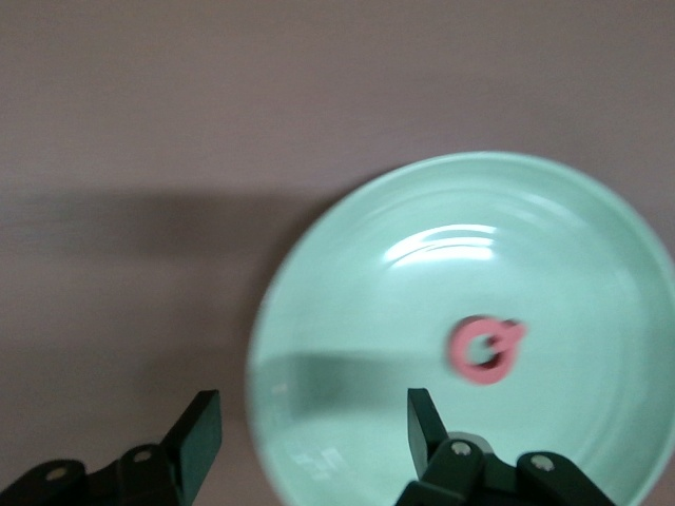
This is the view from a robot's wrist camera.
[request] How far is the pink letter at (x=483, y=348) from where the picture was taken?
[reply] I'd estimate 196 mm.
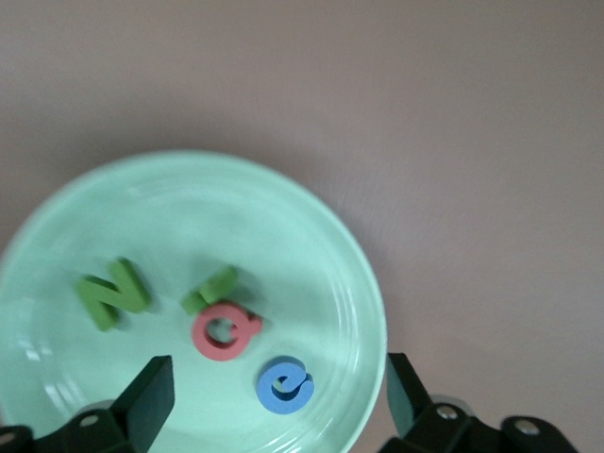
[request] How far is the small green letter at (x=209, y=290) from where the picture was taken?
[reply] I'd estimate 197 mm.
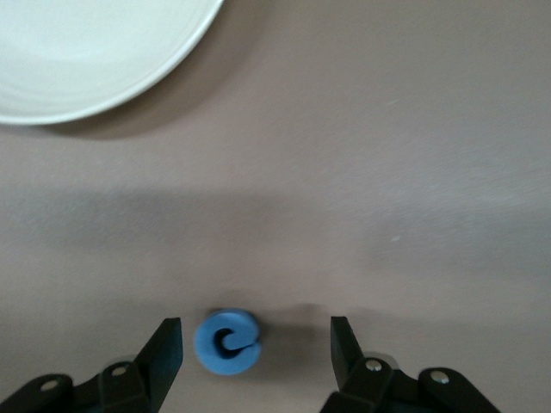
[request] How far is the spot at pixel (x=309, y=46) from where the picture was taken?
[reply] I'd estimate 173 mm.
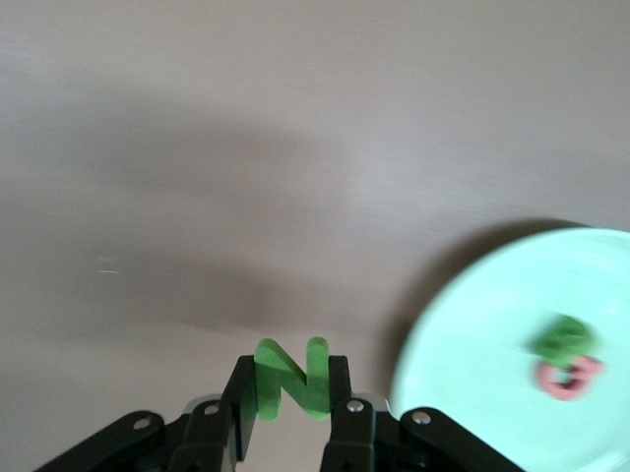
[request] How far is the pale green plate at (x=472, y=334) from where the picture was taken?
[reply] I'd estimate 224 mm.
